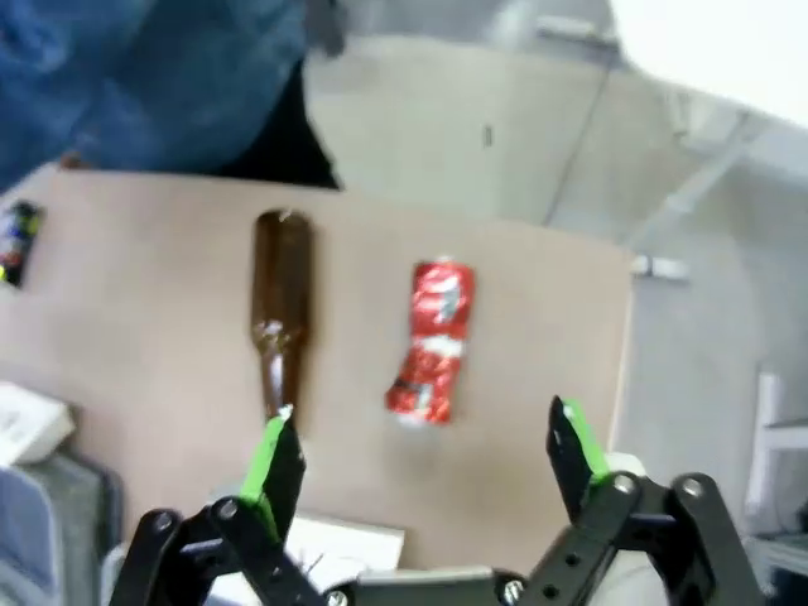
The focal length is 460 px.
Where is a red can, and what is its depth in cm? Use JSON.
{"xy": [431, 340], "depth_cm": 34.3}
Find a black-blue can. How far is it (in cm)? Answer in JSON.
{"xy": [18, 244], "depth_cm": 40.8}
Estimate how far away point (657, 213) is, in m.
0.964
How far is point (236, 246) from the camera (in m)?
0.419
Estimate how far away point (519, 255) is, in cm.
39.8
